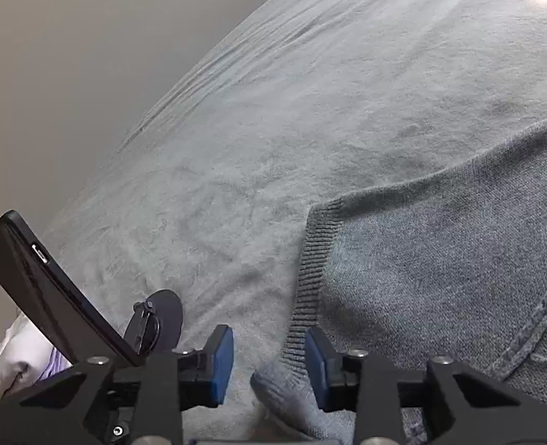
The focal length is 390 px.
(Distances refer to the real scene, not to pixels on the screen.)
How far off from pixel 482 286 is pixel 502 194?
5.1 cm

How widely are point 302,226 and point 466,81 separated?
0.158m

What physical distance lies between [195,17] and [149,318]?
1339mm

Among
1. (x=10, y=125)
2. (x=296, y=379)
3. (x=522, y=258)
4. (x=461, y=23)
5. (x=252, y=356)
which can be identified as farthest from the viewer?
(x=10, y=125)

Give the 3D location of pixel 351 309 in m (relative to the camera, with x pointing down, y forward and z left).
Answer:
(0.043, 0.188, -0.039)

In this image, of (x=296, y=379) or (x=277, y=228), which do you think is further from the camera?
(x=277, y=228)

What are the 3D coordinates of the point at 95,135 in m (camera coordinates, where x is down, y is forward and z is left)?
(-0.299, 1.191, 0.598)

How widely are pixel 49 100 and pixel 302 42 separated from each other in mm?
970

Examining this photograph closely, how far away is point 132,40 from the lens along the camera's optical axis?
120.0 cm

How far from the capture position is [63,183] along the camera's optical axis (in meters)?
1.158

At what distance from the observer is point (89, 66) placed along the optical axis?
3.725 feet

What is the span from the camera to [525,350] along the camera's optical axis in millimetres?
120

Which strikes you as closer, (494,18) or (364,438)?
(364,438)

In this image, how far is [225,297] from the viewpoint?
257 mm

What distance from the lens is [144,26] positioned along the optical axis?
3.979 feet

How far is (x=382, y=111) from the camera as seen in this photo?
0.919 feet

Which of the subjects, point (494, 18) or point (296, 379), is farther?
point (494, 18)

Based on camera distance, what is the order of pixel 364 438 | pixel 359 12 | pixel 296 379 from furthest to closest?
pixel 359 12, pixel 296 379, pixel 364 438

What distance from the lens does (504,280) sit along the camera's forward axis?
0.145 meters

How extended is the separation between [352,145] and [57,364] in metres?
0.351

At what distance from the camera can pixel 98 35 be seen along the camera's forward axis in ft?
3.699

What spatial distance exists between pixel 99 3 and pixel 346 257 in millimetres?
1349

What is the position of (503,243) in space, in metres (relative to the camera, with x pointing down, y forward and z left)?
(0.008, 0.154, -0.105)
